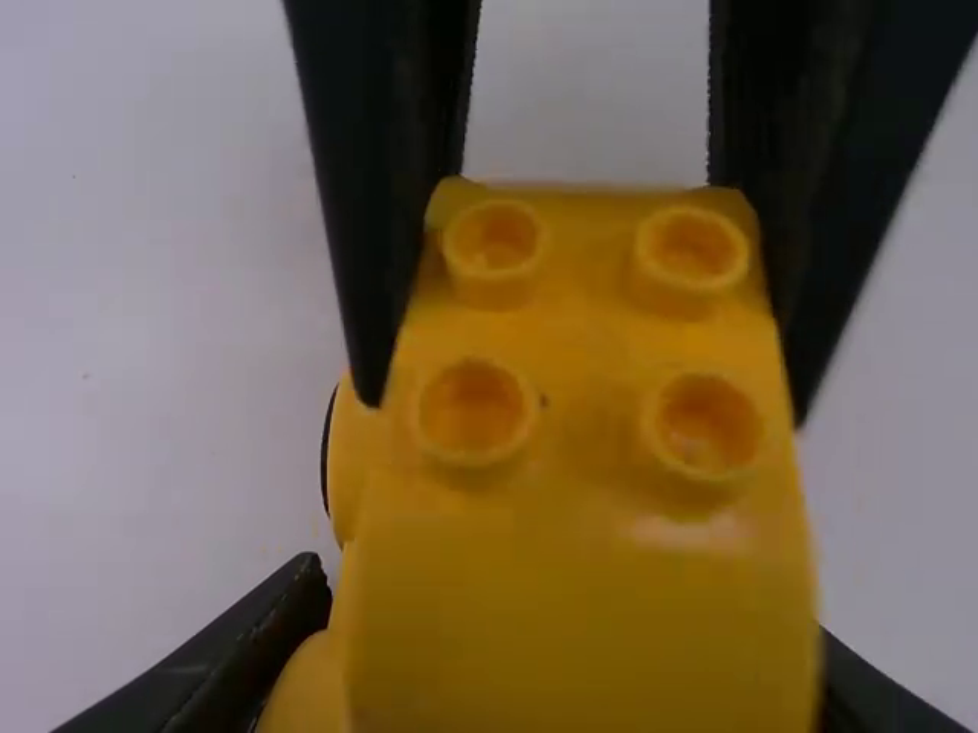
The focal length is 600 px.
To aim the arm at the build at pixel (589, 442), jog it one centimetre to the right and five centimetres up.
